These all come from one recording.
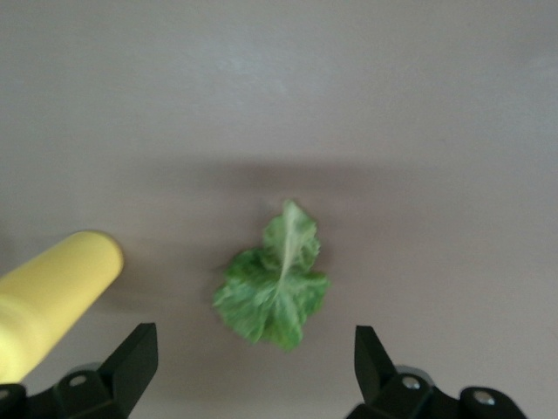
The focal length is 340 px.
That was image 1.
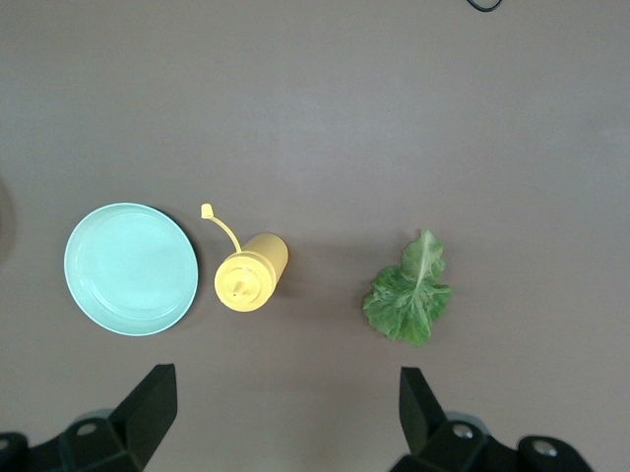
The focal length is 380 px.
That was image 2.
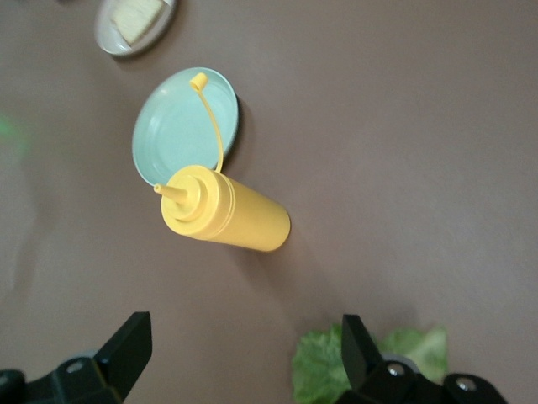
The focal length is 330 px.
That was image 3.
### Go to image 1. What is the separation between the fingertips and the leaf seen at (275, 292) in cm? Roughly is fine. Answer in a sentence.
The gap between the jaw tips and the leaf seen at (275, 292) is about 20 cm.

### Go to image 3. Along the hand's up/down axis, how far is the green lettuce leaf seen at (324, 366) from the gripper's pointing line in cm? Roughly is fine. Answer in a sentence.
In the wrist camera image, the vertical offset of the green lettuce leaf seen at (324, 366) from the gripper's pointing line is 13 cm down.

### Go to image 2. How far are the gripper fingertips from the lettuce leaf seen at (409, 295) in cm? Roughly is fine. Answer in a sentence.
The Euclidean distance from the gripper fingertips to the lettuce leaf seen at (409, 295) is 41 cm.

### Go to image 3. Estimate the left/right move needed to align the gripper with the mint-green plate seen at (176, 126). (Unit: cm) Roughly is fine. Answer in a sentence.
The left/right gap between the gripper fingers and the mint-green plate seen at (176, 126) measures 14 cm to the left.

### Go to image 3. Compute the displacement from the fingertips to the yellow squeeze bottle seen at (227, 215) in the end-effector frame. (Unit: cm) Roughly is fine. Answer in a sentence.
The three-part move needed to put the fingertips on the yellow squeeze bottle seen at (227, 215) is 3 cm to the left, 4 cm up and 12 cm forward.

